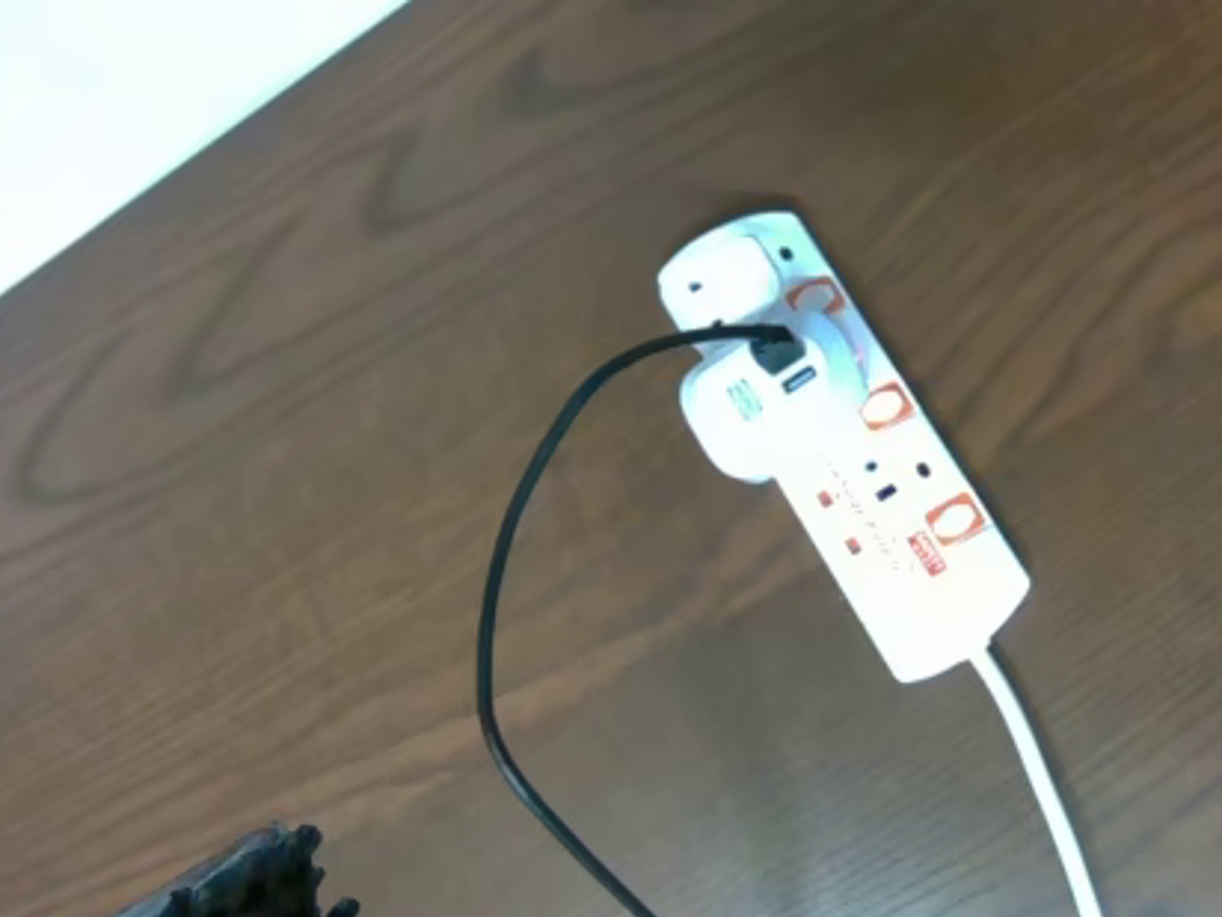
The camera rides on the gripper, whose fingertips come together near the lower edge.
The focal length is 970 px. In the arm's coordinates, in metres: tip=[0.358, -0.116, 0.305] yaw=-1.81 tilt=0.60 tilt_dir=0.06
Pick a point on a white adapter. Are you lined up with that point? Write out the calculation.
White adapter: at (811, 419)
Spot straight below the gripper: (913, 718)
Error right in the picture ~ -0.034 m
Error up in the picture ~ 0.114 m
Picture right, in the arm's axes = (cos(yaw), sin(yaw)) = (cos(-1.81), sin(-1.81)) = (-0.237, -0.972)
Picture up, in the arm's axes = (-sin(yaw), cos(yaw)) = (0.972, -0.237)
Move = error right * picture right + error up * picture up = -0.034 * (-0.237, -0.972) + 0.114 * (0.972, -0.237) = (0.119, 0.006) m
Goal = tip + move = (0.358, -0.116) + (0.119, 0.006) = (0.477, -0.110) m
Distance to move = sqrt(0.119**2 + 0.006**2) = 0.119 m
Lined up (within 0.02 m)? 0.119 >= 0.02, so no
